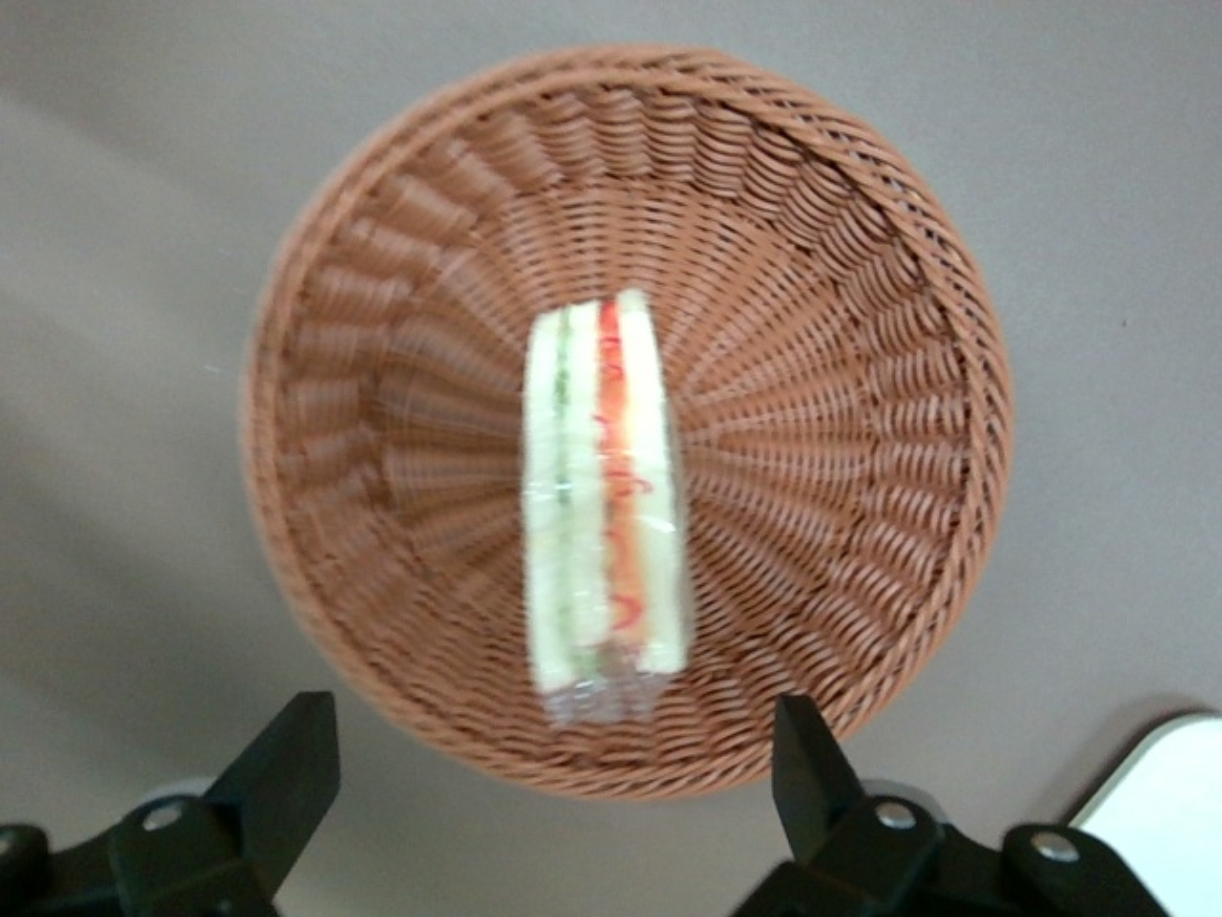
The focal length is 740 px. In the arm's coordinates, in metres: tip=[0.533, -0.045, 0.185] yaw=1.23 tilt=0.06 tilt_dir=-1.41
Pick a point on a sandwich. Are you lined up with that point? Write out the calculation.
Sandwich: at (604, 512)
Going straight down, the gripper lands at: (586, 600)
Offset right in the picture ≈ 0.005 m
Offset up in the picture ≈ 0.022 m
Picture right, in the arm's axes = (cos(yaw), sin(yaw)) = (cos(1.23), sin(1.23)) = (0.334, 0.942)
Picture up, in the arm's axes = (-sin(yaw), cos(yaw)) = (-0.942, 0.334)
Move = offset right × picture right + offset up × picture up = 0.005 × (0.334, 0.942) + 0.022 × (-0.942, 0.334) = (-0.019, 0.012) m
Goal = tip + move = (0.533, -0.045) + (-0.019, 0.012) = (0.514, -0.033) m
Length of the move = √((-0.019)² + 0.012²) = 0.022 m
Lined up (within 0.02 m)? 0.022 ≥ 0.02, so no
